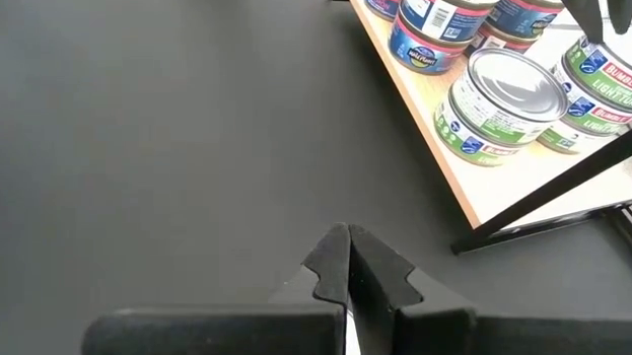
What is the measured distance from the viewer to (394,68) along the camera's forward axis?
13.69 inches

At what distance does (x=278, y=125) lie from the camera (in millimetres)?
336

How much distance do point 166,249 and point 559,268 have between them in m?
0.356

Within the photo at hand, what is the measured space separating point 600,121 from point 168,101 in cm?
39.7

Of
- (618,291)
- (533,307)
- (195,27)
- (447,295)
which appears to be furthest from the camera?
(195,27)

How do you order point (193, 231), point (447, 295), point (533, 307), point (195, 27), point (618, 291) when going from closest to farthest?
point (447, 295) → point (193, 231) → point (533, 307) → point (618, 291) → point (195, 27)

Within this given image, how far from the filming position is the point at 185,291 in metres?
0.237

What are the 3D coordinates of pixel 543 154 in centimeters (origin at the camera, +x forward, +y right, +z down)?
(32.0, 22.5, -2.3)

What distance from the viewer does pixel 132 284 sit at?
233mm

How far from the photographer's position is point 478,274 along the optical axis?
0.292 meters

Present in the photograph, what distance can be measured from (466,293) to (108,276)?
283 mm

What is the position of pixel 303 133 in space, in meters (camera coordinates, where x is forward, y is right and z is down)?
(0.337, -0.012, -0.045)

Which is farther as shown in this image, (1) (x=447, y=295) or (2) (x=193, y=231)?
(2) (x=193, y=231)

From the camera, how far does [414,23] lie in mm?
309

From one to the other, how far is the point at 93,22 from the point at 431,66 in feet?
1.203

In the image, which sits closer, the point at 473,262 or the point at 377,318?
the point at 377,318

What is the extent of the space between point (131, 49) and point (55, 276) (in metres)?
0.240

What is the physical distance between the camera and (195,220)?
0.267 m

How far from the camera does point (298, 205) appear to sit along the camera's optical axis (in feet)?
0.962

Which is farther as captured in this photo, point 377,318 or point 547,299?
point 547,299

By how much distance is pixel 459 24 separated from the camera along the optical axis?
0.287 m

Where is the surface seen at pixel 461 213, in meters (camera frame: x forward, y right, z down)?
(0.325, 0.145, 0.036)

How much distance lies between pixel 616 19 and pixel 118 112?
421 mm
